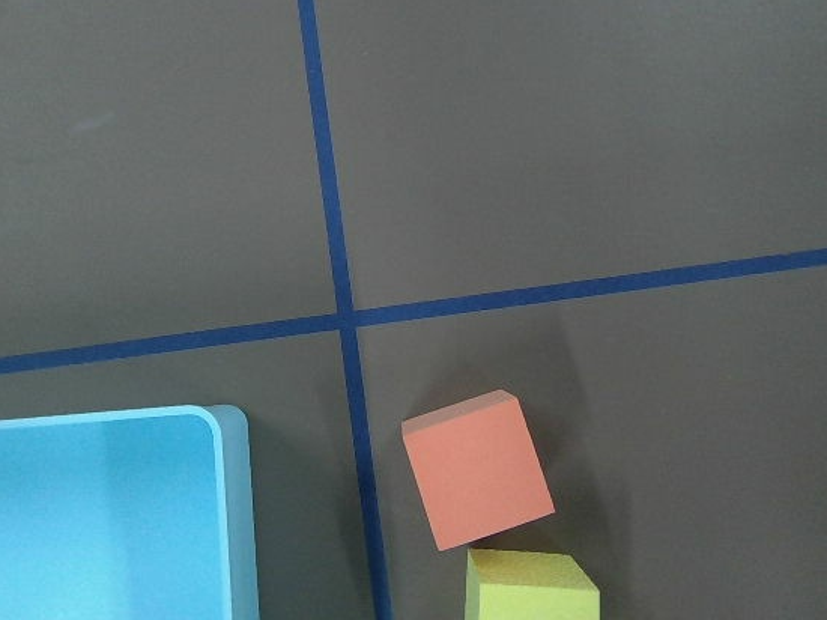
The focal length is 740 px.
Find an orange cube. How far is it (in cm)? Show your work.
Position in the image: (474, 458)
Endpoints: (420, 487), (533, 449)
Apparent span = √((533 − 420)² + (487 − 449)²) = 119 px
Physical span ≈ 5.9 cm
Distance from the camera = focal length × physical span / apparent span = 740 × 5.9 / 119 = 36.7 cm
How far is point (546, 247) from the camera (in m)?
0.441
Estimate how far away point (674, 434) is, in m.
0.428
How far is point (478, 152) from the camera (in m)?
0.448
